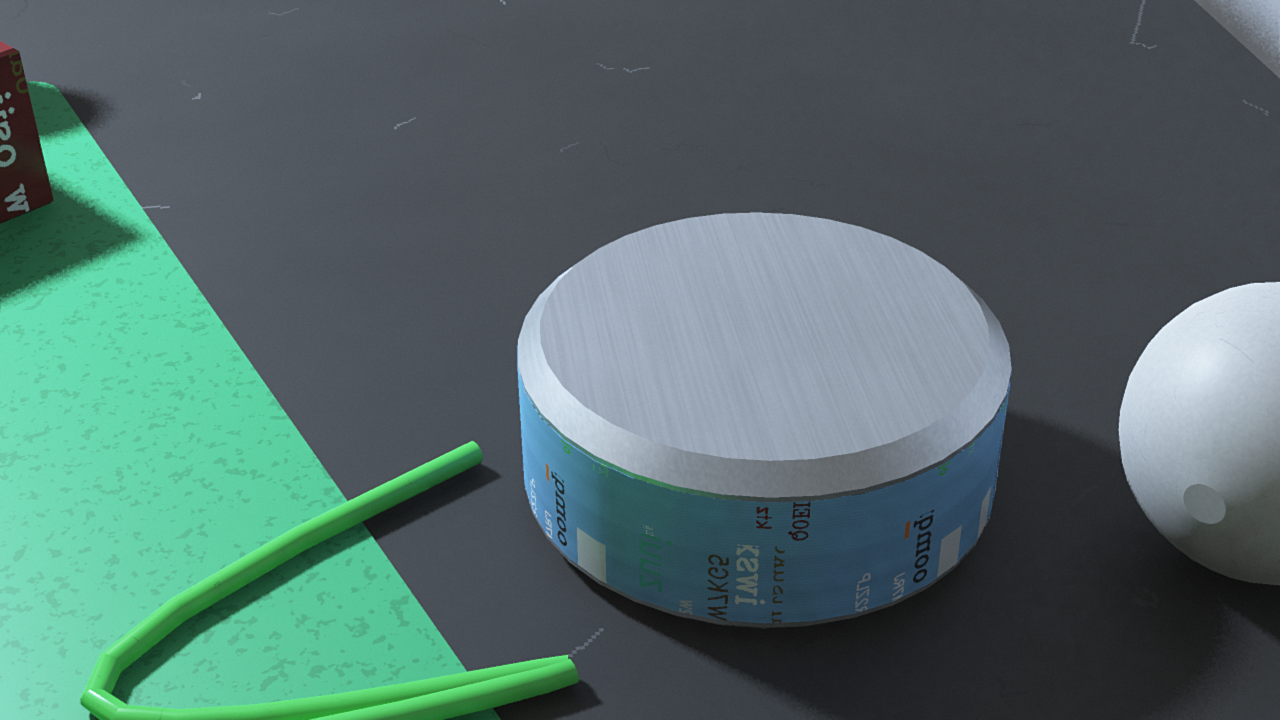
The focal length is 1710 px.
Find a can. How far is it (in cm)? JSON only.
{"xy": [762, 418], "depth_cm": 27.2}
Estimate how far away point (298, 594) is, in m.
0.290
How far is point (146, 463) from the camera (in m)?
0.320
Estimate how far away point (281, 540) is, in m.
0.295
